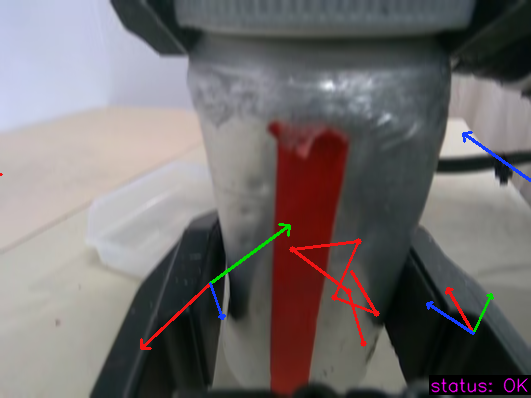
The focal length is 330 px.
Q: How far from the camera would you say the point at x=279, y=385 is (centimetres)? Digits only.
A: 8.3
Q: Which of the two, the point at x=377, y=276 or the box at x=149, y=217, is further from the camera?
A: box at x=149, y=217
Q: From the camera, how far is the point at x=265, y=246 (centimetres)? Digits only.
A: 6.4
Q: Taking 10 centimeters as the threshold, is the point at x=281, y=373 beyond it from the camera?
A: No.
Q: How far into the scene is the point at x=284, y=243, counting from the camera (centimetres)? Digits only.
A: 6.0
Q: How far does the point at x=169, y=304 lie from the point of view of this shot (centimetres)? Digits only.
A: 6.1
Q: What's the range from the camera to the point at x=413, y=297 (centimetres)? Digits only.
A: 6.9
